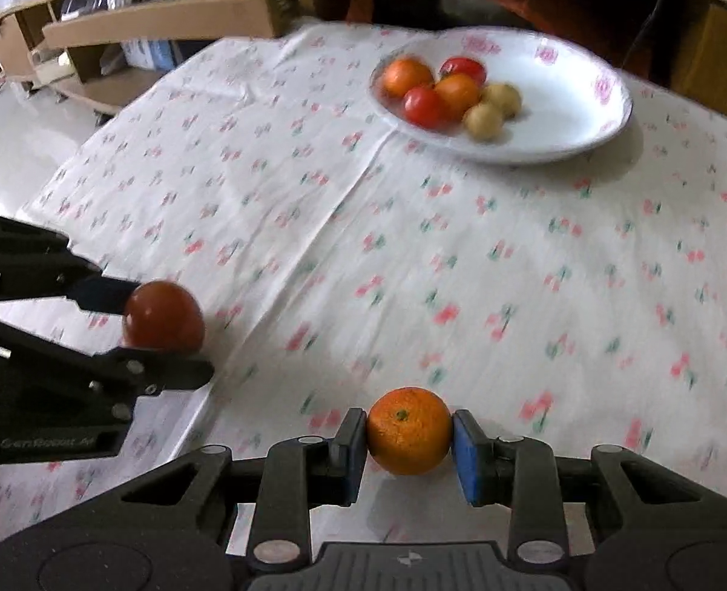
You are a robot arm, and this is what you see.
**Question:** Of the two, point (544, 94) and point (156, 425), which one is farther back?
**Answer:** point (544, 94)

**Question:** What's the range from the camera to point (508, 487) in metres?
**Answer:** 0.090

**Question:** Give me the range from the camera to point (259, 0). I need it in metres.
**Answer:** 0.392

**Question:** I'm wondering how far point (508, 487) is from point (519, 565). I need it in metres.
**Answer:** 0.042

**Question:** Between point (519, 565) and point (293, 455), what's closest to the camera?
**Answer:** point (519, 565)

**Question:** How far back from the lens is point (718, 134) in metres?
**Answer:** 0.270

